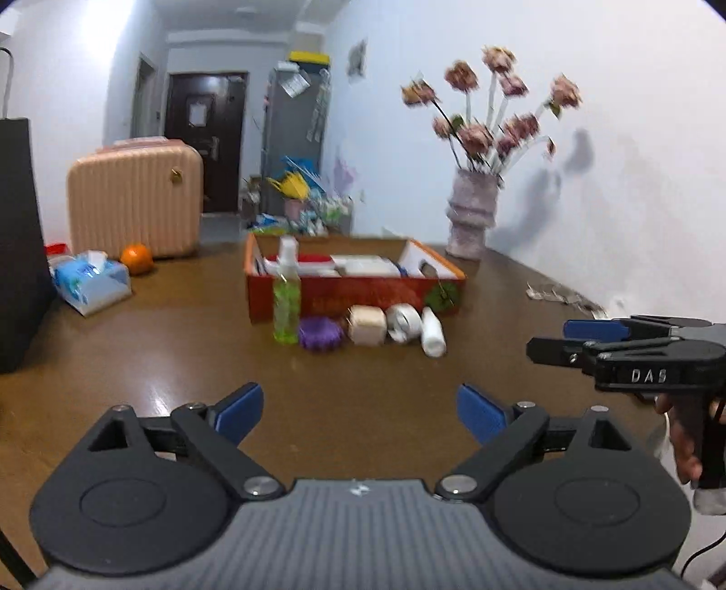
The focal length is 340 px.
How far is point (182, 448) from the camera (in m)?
0.08
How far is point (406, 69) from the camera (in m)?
1.44
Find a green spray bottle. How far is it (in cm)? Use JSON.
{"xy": [287, 300], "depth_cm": 38.3}
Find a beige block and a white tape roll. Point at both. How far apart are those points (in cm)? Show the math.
Beige block: at (368, 325), depth: about 41.4 cm
White tape roll: at (404, 322), depth: about 42.1 cm
Offset in the image plane: about 4.6 cm
Depth offset = 42.1 - 41.4 = 0.7 cm
Straight-line distance = sqrt(offset in the image plane^2 + depth offset^2) = sqrt(4.6^2 + 0.7^2) = 4.7 cm
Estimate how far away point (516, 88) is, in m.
0.55
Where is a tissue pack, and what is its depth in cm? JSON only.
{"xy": [91, 282], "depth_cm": 38.3}
